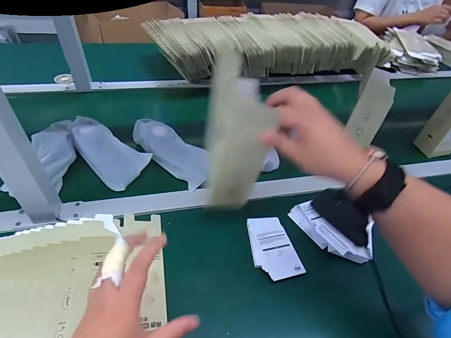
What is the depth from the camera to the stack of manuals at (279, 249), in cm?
44.8
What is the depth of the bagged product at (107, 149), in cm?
55.3
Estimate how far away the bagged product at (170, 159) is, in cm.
57.3
